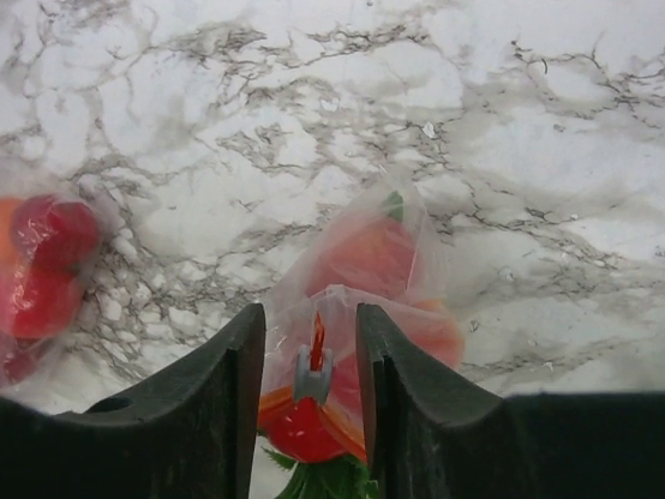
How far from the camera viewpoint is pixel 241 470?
9.4 centimetres

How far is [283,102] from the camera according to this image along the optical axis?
406 mm

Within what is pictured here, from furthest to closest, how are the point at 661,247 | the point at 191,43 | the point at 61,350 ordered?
the point at 61,350 > the point at 191,43 > the point at 661,247

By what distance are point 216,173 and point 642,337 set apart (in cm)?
36.0

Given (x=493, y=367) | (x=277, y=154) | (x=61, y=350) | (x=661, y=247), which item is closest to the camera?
(x=661, y=247)

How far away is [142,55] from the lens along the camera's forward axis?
462mm

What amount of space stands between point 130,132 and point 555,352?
429 millimetres

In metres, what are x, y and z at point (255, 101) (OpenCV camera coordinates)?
(-0.068, -0.130, 0.417)

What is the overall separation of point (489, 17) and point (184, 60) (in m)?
0.273

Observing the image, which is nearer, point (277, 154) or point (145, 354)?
point (277, 154)

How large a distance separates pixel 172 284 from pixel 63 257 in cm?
10.2

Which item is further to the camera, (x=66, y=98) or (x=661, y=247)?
(x=66, y=98)

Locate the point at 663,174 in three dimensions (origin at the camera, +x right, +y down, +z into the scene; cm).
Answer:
(21.7, -4.9, 30.7)

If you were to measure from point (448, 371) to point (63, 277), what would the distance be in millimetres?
454

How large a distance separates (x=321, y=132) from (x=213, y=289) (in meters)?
0.174

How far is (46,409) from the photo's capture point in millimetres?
524

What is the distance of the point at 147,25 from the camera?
459mm

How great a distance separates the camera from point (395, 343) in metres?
0.105

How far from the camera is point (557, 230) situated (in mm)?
331

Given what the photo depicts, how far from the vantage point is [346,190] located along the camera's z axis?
388 mm

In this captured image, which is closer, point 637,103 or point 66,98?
point 637,103

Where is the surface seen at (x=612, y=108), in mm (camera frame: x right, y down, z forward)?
(189, -95, 317)

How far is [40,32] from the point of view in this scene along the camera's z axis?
0.512 m
